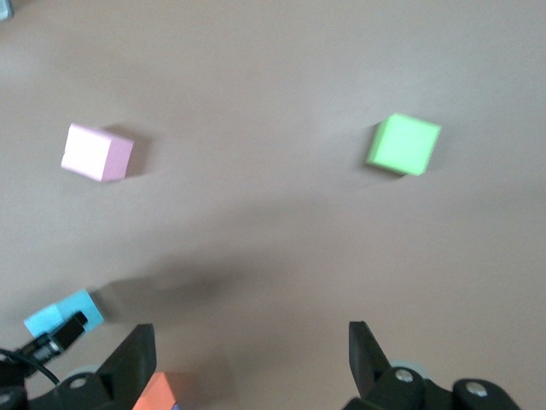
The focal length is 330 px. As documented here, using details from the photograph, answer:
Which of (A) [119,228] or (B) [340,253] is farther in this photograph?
(A) [119,228]

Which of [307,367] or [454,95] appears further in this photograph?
[307,367]

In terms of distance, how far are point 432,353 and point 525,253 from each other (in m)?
0.198

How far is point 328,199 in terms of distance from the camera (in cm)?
48.4

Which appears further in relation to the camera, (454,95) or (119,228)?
(119,228)

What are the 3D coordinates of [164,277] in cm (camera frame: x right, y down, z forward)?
(-17.8, 11.4, 53.0)

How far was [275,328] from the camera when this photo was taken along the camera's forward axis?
1.712 ft

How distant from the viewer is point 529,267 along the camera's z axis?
1.531ft

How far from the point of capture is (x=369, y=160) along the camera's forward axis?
1.484 ft

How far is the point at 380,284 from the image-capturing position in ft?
1.619

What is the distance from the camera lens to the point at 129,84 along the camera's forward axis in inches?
19.36

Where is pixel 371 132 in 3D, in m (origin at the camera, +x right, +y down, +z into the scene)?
(0.136, -0.103, 0.464)

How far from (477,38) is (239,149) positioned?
0.354m

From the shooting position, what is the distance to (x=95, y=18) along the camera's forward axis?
484 mm

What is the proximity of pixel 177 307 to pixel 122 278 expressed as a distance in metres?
0.104

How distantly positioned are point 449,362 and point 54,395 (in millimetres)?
551

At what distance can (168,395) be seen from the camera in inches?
21.46
